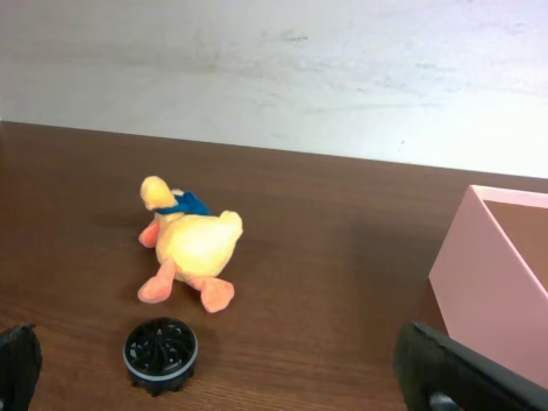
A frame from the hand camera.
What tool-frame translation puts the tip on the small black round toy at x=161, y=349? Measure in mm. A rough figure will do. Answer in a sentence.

That's 40mm to the left, 128mm down and 120mm forward.

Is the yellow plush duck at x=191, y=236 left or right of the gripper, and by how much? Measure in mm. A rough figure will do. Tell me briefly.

For the yellow plush duck at x=191, y=236: 24mm to the left.

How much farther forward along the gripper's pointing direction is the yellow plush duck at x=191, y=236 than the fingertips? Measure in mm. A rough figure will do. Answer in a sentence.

It's 209mm.

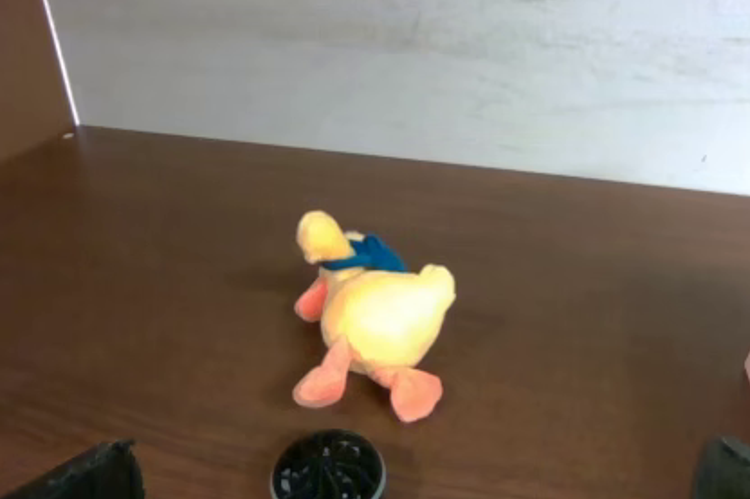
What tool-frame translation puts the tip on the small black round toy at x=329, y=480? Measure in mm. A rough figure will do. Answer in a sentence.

That's 40mm to the left, 128mm down and 120mm forward.

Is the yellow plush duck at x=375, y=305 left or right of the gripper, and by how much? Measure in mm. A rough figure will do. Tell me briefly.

For the yellow plush duck at x=375, y=305: 24mm to the left.

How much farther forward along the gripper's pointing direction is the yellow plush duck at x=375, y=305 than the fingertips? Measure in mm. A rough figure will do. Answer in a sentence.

It's 209mm.

